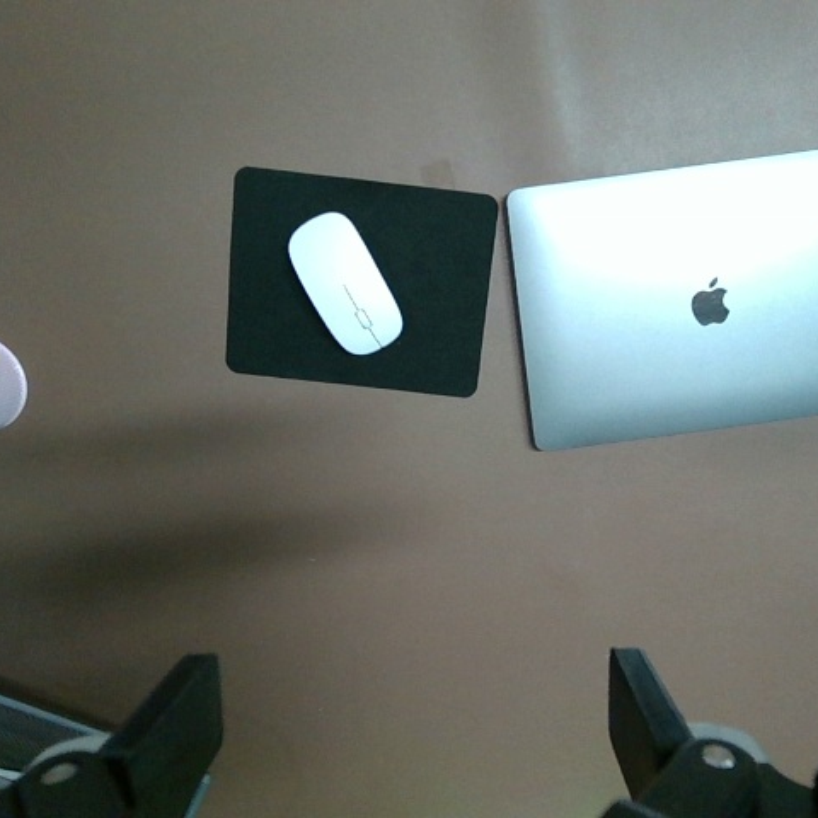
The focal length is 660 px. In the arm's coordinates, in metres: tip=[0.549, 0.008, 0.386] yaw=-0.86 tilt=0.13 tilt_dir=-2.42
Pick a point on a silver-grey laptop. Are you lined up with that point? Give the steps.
Silver-grey laptop: pixel (711, 297)
Spot straight below the gripper: (446, 391)
Gap right in the picture ≈ 0.214 m
Gap up in the picture ≈ 0.073 m
Picture right, in the arm's axes = (cos(yaw), sin(yaw)) = (cos(-0.86), sin(-0.86)) = (0.652, -0.758)
Picture up, in the arm's axes = (-sin(yaw), cos(yaw)) = (0.758, 0.652)
Move = gap right × picture right + gap up × picture up = 0.214 × (0.652, -0.758) + 0.073 × (0.758, 0.652) = (0.195, -0.115) m
Target = tip + move = (0.549, 0.008) + (0.195, -0.115) = (0.744, -0.107) m
Length of the move = √(0.195² + (-0.115)²) = 0.226 m
Lined up (within 0.02 m)? 0.226 ≥ 0.02, so no
